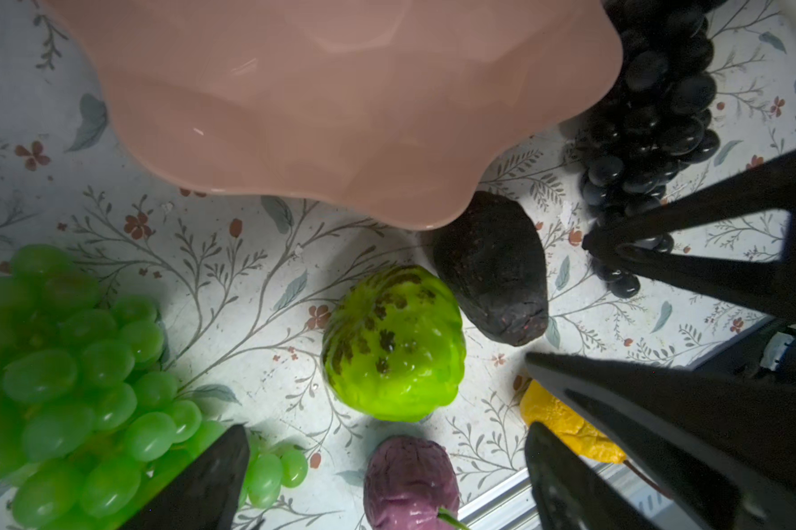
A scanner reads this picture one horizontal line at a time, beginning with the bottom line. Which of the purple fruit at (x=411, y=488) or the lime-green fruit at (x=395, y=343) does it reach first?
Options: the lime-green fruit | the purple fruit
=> the purple fruit
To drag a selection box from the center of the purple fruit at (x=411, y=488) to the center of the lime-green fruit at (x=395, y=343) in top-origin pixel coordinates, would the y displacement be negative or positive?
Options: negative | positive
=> negative
